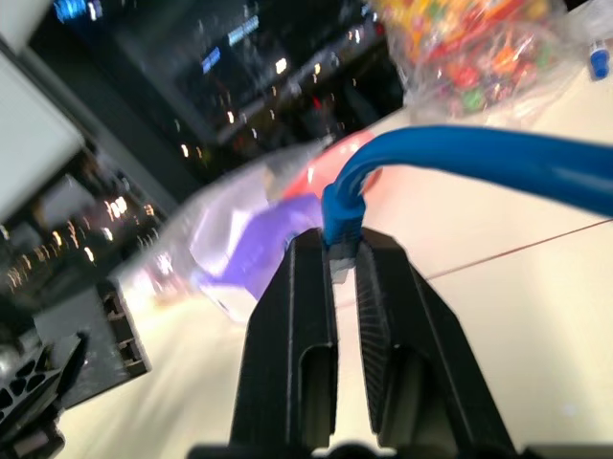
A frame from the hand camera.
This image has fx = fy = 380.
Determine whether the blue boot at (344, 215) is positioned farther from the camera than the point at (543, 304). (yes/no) no
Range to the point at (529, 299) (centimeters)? 19.9 centimeters
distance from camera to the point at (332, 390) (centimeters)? 6.6 centimeters
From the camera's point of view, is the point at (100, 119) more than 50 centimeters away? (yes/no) yes
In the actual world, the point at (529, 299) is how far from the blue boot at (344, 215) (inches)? 6.7 inches
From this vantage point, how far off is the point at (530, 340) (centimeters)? 18.1 centimeters
